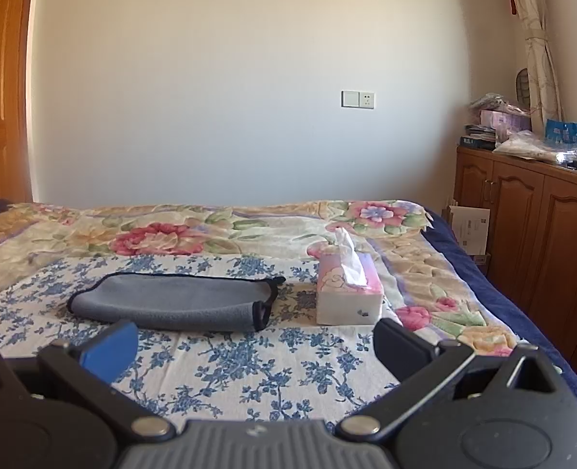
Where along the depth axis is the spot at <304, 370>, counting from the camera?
38.9 cm
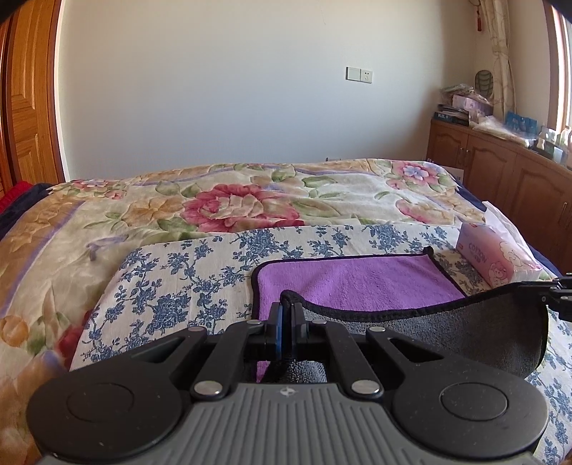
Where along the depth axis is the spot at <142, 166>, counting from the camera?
142.0 cm
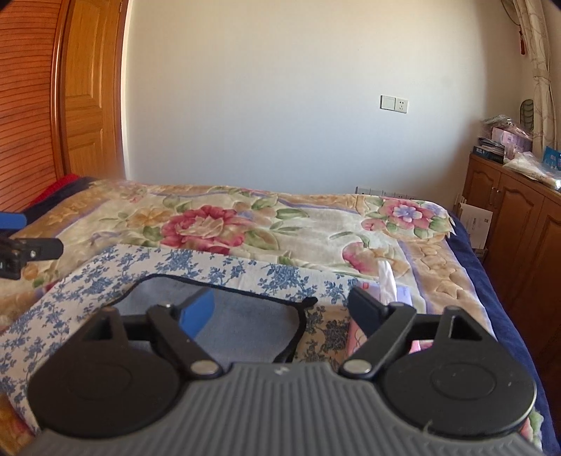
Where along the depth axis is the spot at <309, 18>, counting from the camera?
118.8 cm
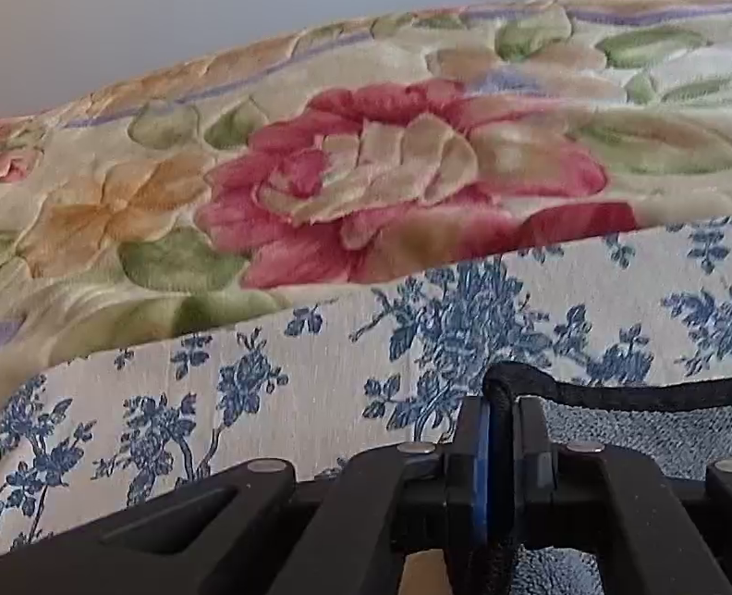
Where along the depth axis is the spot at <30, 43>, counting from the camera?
140.1 cm
